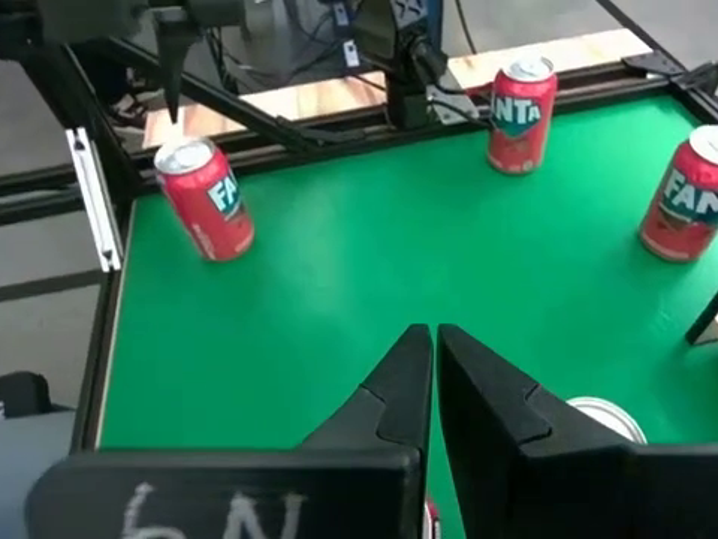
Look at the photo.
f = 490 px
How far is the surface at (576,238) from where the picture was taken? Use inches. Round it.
19 inches.
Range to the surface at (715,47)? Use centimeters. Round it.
203 centimeters.
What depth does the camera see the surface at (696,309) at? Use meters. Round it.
0.42 meters.
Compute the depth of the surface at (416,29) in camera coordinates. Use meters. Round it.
0.51 meters.
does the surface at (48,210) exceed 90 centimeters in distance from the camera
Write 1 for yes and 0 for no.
0
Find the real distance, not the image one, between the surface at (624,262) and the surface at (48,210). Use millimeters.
648 millimeters.
